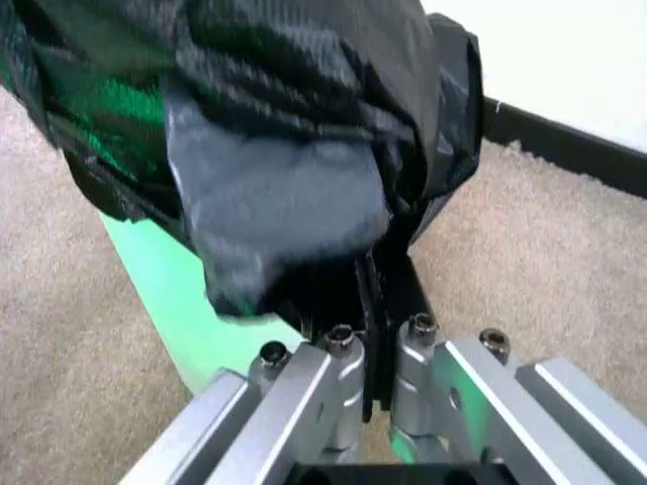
> Depth comparison between point <167, 402> and point <371, 323>: which is farther?
point <167, 402>
> When you look at this picture and think about how far things are from the camera, which would you say is nearer, point <457, 297> or point <344, 333>?
point <344, 333>
> Does point <577, 398> appear closer to the camera than point <559, 278> in this picture?
Yes.
